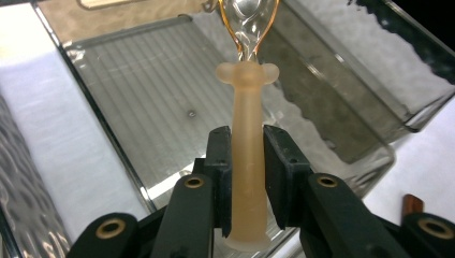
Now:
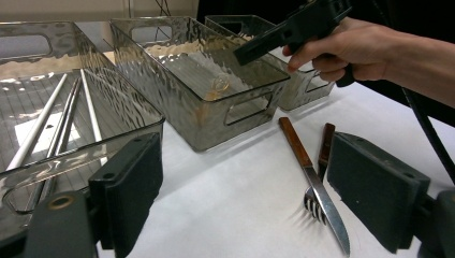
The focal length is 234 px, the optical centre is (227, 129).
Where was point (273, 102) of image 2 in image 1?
hidden
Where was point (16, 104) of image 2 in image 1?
out of view
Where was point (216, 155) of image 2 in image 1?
out of view
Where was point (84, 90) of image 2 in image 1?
out of view
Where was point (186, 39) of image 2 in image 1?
out of view
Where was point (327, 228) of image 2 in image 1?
out of view
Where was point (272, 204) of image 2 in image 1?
out of view
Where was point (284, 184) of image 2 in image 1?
out of view
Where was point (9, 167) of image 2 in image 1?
out of view
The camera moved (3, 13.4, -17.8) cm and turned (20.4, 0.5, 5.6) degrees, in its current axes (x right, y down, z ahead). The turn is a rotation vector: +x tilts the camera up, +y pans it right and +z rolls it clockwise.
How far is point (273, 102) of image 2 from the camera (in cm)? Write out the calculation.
Same point in image 1: hidden, so can't triangulate
Estimated depth ≈ 33.2 cm
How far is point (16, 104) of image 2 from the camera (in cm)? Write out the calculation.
Same point in image 1: out of view, so can't triangulate
Estimated depth ≈ 28.9 cm
